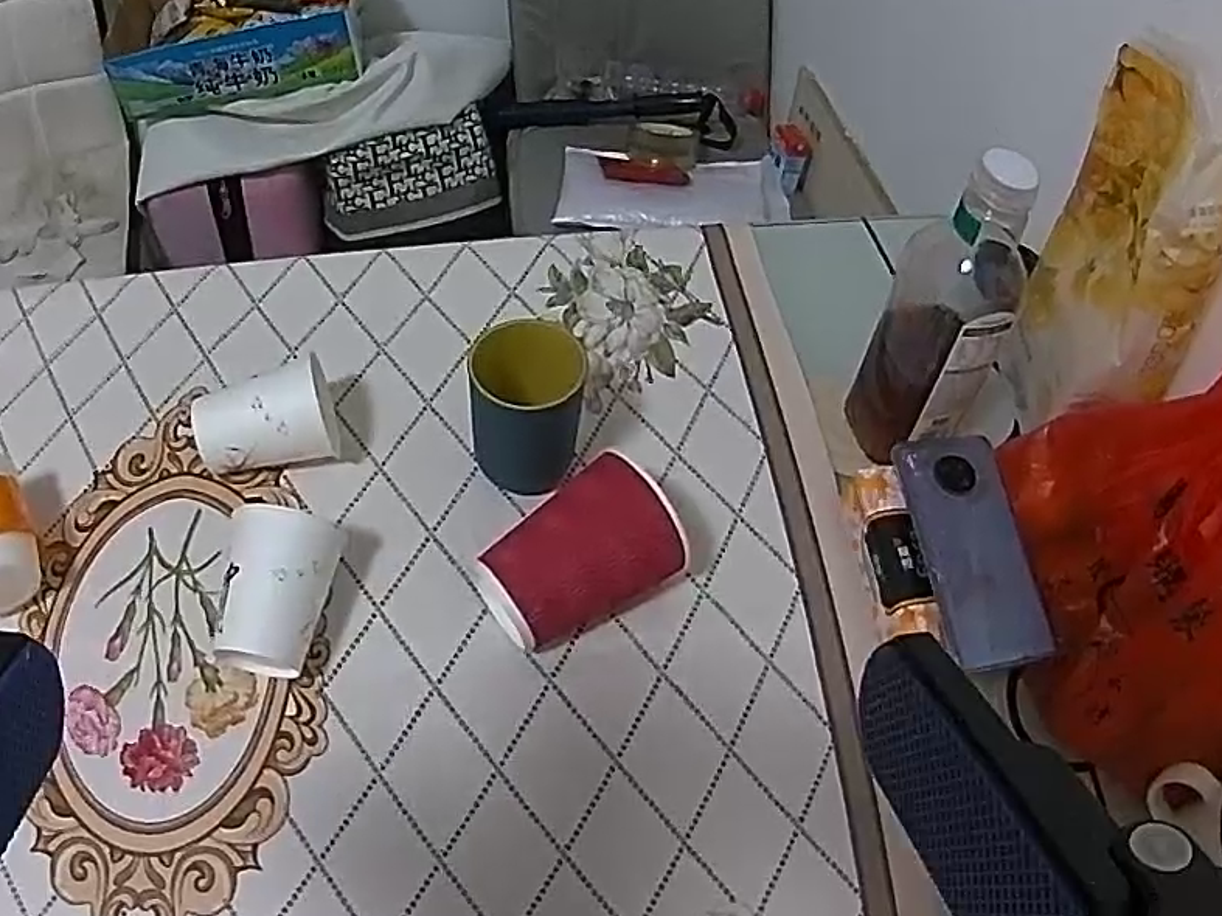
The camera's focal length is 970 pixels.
Taking the top-left corner as the origin, which would have the maximum y pixel coordinate, the phone or the bottle seen at 941,322?
Answer: the phone
To drag a cursor across this photo from the phone to the dark green cup seen at 525,405, which way would you move the mouse, right or left?
Answer: left
Tap the phone on its side nearest the red cup seen at 584,548. Does it scoot left or right as the camera sees it?
Answer: right
Taking max over x of the image's centre point and the bottle seen at 941,322, which would be picked, the centre or the object?
Answer: the object
Which would survive longer if the image were gradually cropped from the left: the bottle seen at 941,322 or the red cup seen at 584,548?
Answer: the bottle
Suppose the right side of the image were blacked out. Would the part of the orange plastic bag seen at 1190,523 be hidden?
Answer: yes
